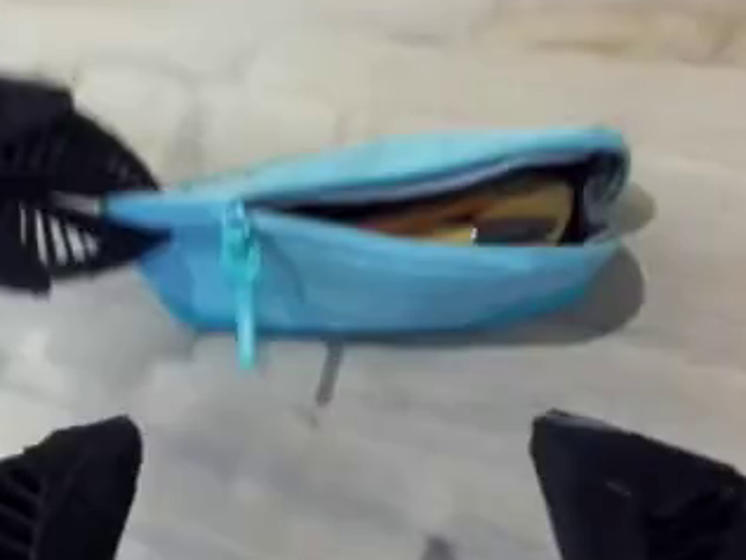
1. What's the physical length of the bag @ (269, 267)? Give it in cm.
Estimated 21.1 centimeters.
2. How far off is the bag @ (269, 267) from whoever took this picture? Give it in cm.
Roughly 36.5 centimeters from the viewpoint.
